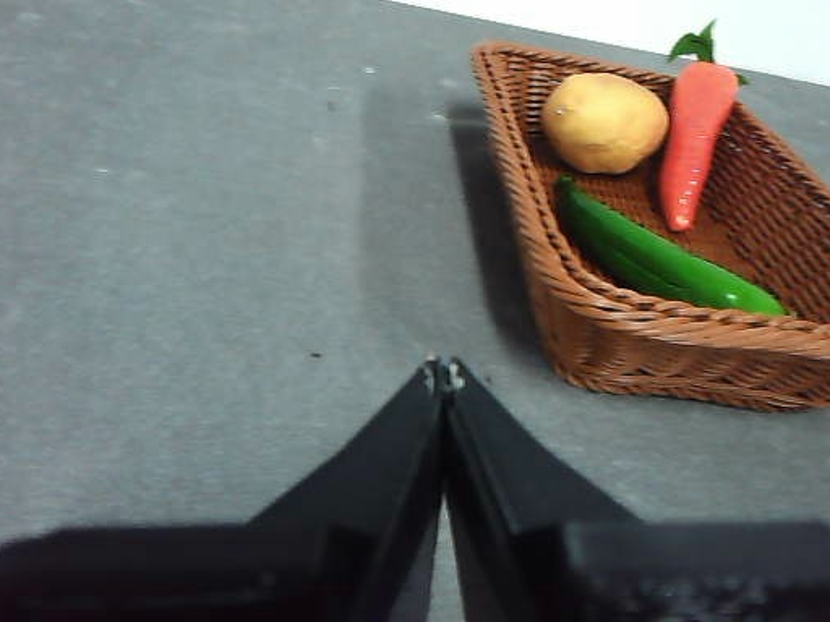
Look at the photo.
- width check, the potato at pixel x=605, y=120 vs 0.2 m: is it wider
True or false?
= False.
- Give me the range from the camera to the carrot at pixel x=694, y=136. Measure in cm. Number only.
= 46.5
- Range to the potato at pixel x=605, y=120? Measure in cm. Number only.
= 44.3
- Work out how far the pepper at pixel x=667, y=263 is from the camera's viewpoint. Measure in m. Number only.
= 0.351
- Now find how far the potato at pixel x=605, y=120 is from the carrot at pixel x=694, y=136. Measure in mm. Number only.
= 65
